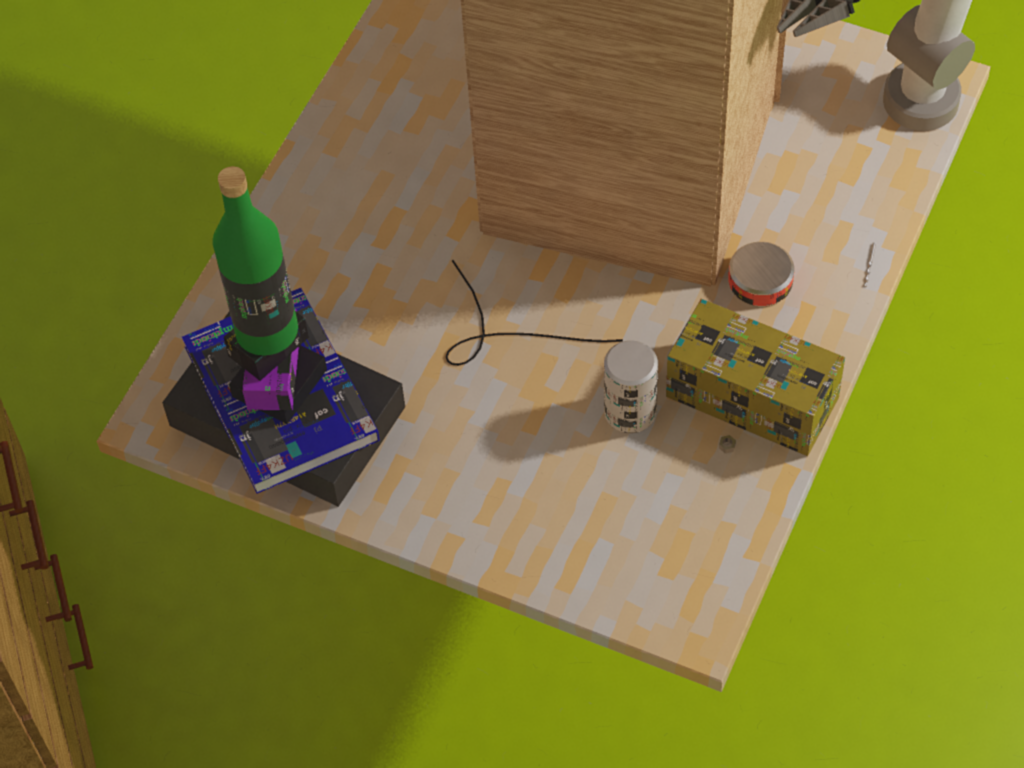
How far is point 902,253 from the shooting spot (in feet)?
10.010

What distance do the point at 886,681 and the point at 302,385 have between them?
108.7cm

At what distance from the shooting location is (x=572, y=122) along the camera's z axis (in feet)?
9.283

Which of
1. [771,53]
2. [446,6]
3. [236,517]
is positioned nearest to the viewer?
[771,53]

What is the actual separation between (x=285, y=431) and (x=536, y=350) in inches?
14.16

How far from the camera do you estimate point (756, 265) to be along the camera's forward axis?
9.866 ft

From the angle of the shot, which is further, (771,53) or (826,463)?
(826,463)

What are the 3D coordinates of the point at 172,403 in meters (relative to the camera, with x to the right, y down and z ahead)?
(-0.427, 0.025, 2.899)

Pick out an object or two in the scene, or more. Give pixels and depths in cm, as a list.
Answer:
- box (754,376): 284.3 cm
- can (630,386): 282.0 cm

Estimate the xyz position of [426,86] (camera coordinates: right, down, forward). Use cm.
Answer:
(-12.0, -41.7, 323.3)

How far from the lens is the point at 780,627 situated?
11.373ft

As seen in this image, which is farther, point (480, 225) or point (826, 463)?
point (826, 463)

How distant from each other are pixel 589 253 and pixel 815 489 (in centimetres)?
73.3

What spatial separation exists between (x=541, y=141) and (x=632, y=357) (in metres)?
0.296

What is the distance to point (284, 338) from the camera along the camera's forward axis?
2746 millimetres

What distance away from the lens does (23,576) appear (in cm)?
310.6

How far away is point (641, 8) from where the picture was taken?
261.5cm

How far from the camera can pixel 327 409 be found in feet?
9.376
